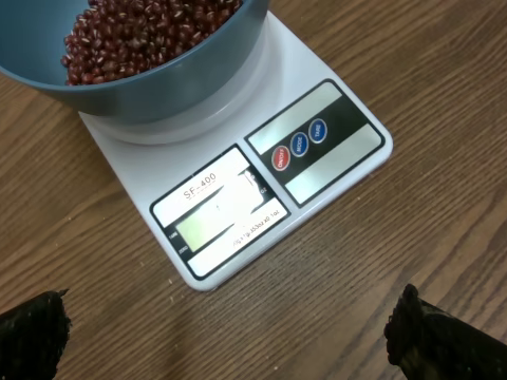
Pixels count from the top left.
Relative to where the gripper currently aims, the blue bowl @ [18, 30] lies 12.6 centimetres to the left and 6.9 centimetres up.
Measured at the fingertips, my distance to the white scale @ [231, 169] is 12.4 centimetres.
The camera's distance to the blue bowl comes out to 19.8 centimetres.
